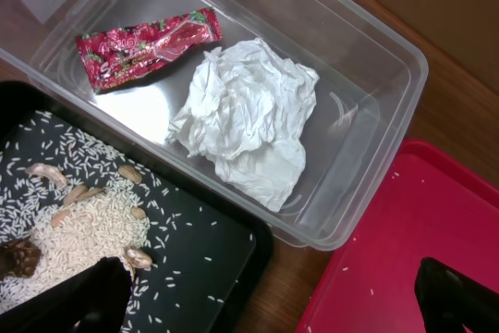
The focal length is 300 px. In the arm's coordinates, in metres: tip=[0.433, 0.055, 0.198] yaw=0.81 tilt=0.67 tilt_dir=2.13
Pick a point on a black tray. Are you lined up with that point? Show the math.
Black tray: pixel (234, 241)
Where the gripper would land if lowered vertically: (230, 240)
Gap right in the picture: about 0.003 m
Gap up in the picture: about -0.002 m
Picture right, in the arm's axes = (cos(yaw), sin(yaw)) = (cos(0.81), sin(0.81)) = (0.689, 0.724)
Picture up, in the arm's axes = (-sin(yaw), cos(yaw)) = (-0.724, 0.689)
Move = gap right * picture right + gap up * picture up = 0.003 * (0.689, 0.724) + (-0.002) * (-0.724, 0.689) = (0.004, 0.001) m
New position = tip + move = (0.433, 0.055) + (0.004, 0.001) = (0.437, 0.056) m
Distance to move = sqrt(0.004^2 + 0.001^2) = 0.004 m
Lined up (within 0.02 m)? 0.004 < 0.02, so yes
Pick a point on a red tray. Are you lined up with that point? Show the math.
Red tray: pixel (437, 215)
Where the gripper would land if lowered vertically: (230, 240)
Gap right in the picture: about 0.233 m
Gap up in the picture: about 0.027 m
Picture right, in the arm's axes = (cos(yaw), sin(yaw)) = (cos(0.81), sin(0.81)) = (0.689, 0.724)
Picture up, in the arm's axes = (-sin(yaw), cos(yaw)) = (-0.724, 0.689)
Move = gap right * picture right + gap up * picture up = 0.233 * (0.689, 0.724) + 0.027 * (-0.724, 0.689) = (0.141, 0.187) m
New position = tip + move = (0.433, 0.055) + (0.141, 0.187) = (0.574, 0.242) m
Distance to move = sqrt(0.141^2 + 0.187^2) = 0.234 m
Lined up (within 0.02 m)? 0.234 >= 0.02, so no
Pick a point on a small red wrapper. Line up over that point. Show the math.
Small red wrapper: pixel (123, 52)
Where the gripper would land if lowered vertically: (230, 240)
Gap right in the picture: about -0.112 m
Gap up in the picture: about 0.177 m
Picture right, in the arm's axes = (cos(yaw), sin(yaw)) = (cos(0.81), sin(0.81)) = (0.689, 0.724)
Picture up, in the arm's axes = (-sin(yaw), cos(yaw)) = (-0.724, 0.689)
Move = gap right * picture right + gap up * picture up = -0.112 * (0.689, 0.724) + 0.177 * (-0.724, 0.689) = (-0.205, 0.041) m
New position = tip + move = (0.433, 0.055) + (-0.205, 0.041) = (0.228, 0.096) m
Distance to move = sqrt((-0.205)^2 + 0.041^2) = 0.209 m
Already lined up (within 0.02 m)? 0.209 >= 0.02, so no
